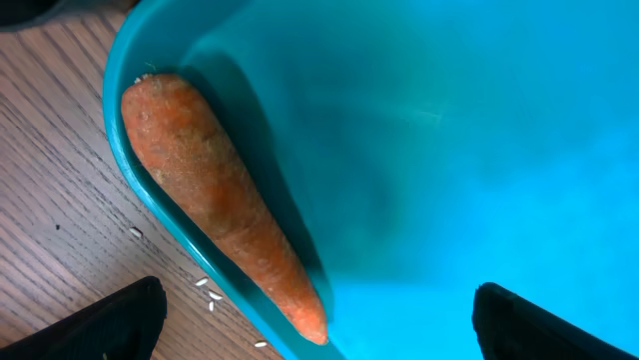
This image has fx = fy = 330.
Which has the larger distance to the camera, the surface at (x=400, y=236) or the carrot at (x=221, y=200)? The surface at (x=400, y=236)
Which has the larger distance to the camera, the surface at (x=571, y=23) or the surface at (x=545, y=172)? The surface at (x=545, y=172)
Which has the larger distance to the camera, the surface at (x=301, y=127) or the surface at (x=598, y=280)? The surface at (x=598, y=280)
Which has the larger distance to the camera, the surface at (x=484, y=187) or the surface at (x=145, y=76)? The surface at (x=484, y=187)
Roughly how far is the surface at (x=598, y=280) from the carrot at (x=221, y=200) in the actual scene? Around 17.8cm
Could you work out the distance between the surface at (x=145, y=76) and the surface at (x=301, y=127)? Around 5.4cm
